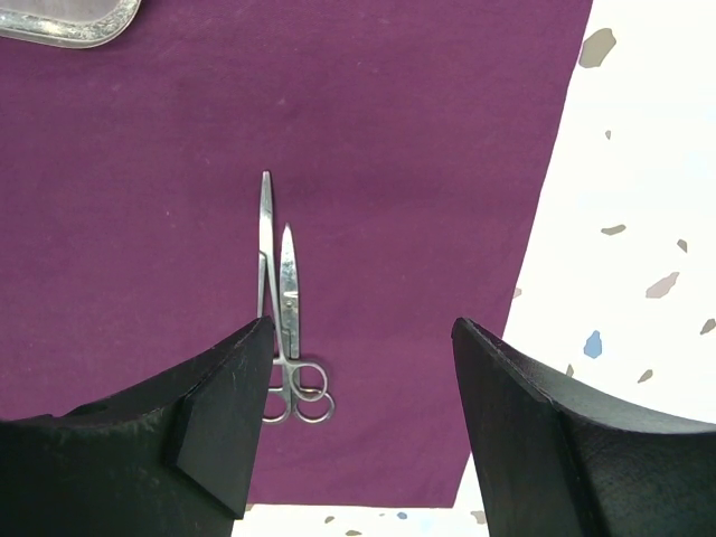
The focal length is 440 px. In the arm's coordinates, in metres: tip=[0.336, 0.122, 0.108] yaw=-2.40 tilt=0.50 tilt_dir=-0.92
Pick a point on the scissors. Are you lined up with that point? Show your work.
Scissors: at (284, 291)
Where the gripper would land: (356, 243)
Gap right in the picture ≈ -0.041 m
Gap up in the picture ≈ -0.028 m
Picture right, in the arm's axes = (cos(yaw), sin(yaw)) = (cos(-2.40), sin(-2.40)) = (-0.737, -0.675)
Picture up, in the arm's axes = (-sin(yaw), cos(yaw)) = (0.675, -0.737)
Move = gap right * picture right + gap up * picture up = -0.041 * (-0.737, -0.675) + (-0.028) * (0.675, -0.737) = (0.011, 0.048) m
Target = tip + move = (0.336, 0.122) + (0.011, 0.048) = (0.347, 0.170) m
Distance to move = sqrt(0.011^2 + 0.048^2) = 0.049 m
Lined up (within 0.02 m)? 0.049 >= 0.02, so no
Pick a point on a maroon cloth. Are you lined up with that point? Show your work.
Maroon cloth: at (401, 118)
Where the gripper would land: (356, 243)
Gap right in the picture ≈ 0.022 m
Gap up in the picture ≈ 0.064 m
Picture right, in the arm's axes = (cos(yaw), sin(yaw)) = (cos(-2.40), sin(-2.40)) = (-0.737, -0.675)
Picture up, in the arm's axes = (-sin(yaw), cos(yaw)) = (0.675, -0.737)
Move = gap right * picture right + gap up * picture up = 0.022 * (-0.737, -0.675) + 0.064 * (0.675, -0.737) = (0.027, -0.062) m
Target = tip + move = (0.336, 0.122) + (0.027, -0.062) = (0.363, 0.060) m
Distance to move = sqrt(0.027^2 + (-0.062)^2) = 0.068 m
Lined up (within 0.02 m)? 0.068 >= 0.02, so no
